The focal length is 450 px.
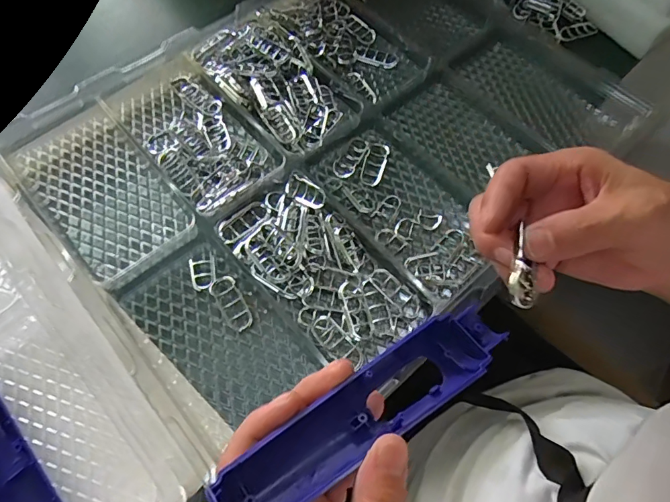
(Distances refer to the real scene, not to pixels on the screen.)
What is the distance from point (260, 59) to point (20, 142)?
26.3 cm

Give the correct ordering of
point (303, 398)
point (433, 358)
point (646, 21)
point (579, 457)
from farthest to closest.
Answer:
point (646, 21), point (579, 457), point (433, 358), point (303, 398)

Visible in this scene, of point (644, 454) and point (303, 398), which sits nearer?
point (303, 398)

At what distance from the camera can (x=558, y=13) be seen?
21.75 inches

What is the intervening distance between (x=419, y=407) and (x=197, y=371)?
208 millimetres

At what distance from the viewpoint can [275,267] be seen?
16.04 inches

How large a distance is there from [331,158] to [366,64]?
0.139 m

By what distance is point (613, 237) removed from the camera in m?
0.229

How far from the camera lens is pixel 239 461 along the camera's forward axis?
0.201m

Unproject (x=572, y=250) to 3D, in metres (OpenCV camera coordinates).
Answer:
(0.123, 0.000, 0.230)

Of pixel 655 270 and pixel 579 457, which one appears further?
pixel 579 457

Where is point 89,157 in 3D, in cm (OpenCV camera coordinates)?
(-25.2, -9.6, 46.9)

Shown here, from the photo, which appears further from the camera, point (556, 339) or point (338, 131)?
point (556, 339)

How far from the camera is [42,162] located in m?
0.464

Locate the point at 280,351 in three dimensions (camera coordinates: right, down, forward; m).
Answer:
(-0.046, 0.084, 0.382)

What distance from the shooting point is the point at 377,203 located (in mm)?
442

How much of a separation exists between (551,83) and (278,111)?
12.25 inches

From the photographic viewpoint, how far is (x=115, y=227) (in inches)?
17.09

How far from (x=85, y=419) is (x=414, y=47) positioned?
50.0 centimetres

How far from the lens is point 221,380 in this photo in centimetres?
37.3

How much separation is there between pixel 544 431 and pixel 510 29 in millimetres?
448

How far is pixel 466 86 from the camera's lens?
1.675 ft

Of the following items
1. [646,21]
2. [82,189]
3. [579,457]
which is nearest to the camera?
[579,457]
